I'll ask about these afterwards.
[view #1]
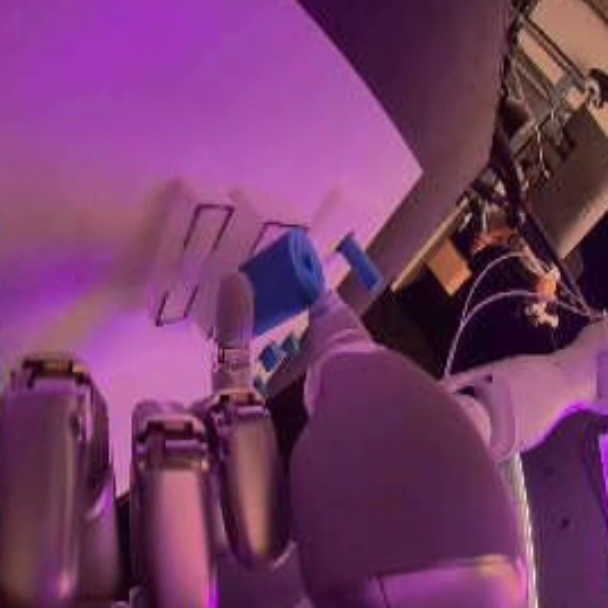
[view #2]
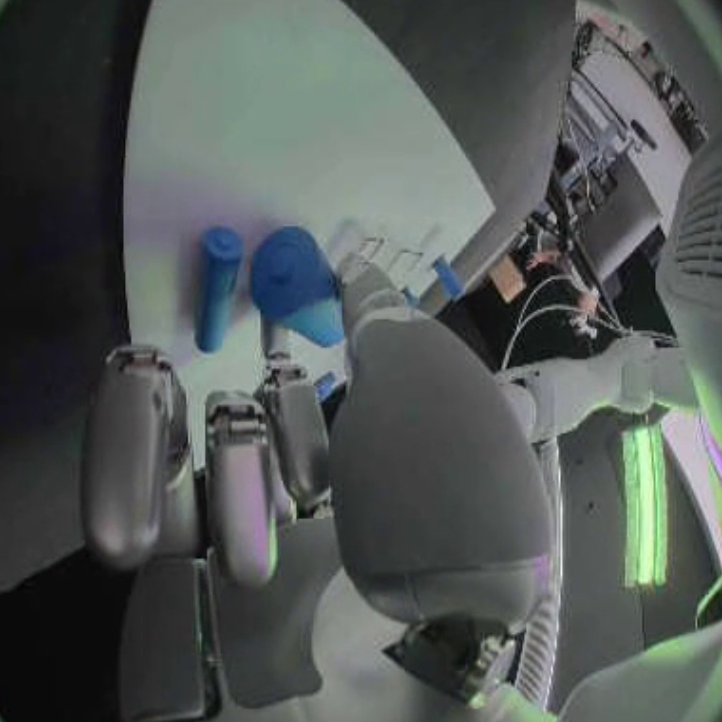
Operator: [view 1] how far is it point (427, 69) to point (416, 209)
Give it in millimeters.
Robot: About 245 mm.
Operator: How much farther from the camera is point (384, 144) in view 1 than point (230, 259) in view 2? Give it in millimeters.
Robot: 128 mm.
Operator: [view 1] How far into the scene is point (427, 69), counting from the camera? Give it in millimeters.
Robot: About 177 mm.
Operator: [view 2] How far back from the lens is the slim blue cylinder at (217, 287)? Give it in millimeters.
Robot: About 81 mm.
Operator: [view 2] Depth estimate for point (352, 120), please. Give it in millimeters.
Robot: About 84 mm.
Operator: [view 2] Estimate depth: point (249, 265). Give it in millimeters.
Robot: About 108 mm.
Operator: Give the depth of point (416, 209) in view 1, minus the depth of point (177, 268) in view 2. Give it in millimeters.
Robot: 330 mm.
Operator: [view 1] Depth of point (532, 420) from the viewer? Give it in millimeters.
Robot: About 319 mm.
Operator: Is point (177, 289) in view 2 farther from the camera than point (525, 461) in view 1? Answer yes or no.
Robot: No.
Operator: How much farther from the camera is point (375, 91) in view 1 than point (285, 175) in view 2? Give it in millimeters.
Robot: 72 mm.
